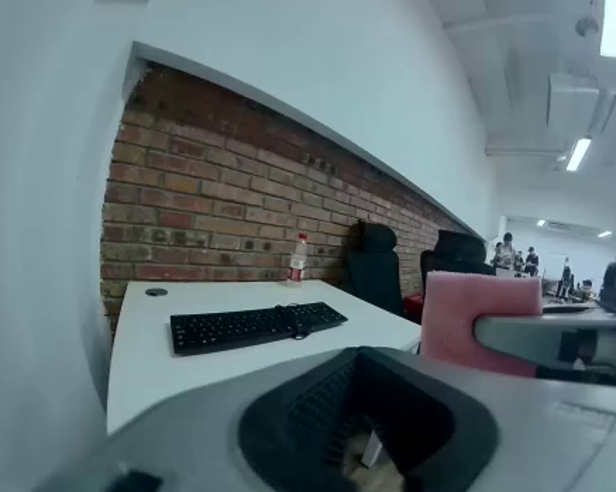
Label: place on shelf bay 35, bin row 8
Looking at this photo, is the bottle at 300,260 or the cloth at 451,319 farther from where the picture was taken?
bottle
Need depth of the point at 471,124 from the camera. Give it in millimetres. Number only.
1858
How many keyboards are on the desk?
One keyboard.
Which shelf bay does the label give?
Bay 35.
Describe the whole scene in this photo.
A white desk stands against a brick wall, with a black keyboard and a clear bottle with a red cap on it. Dark office chairs are beyond the desk, and people are visible in the far background on the right. Grey equipment with a dark recess fills the foreground, with a soft pink item against its right-hand part.
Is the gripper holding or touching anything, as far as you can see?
A soft pink cloth-like item appears to be touching the grey part on the right.
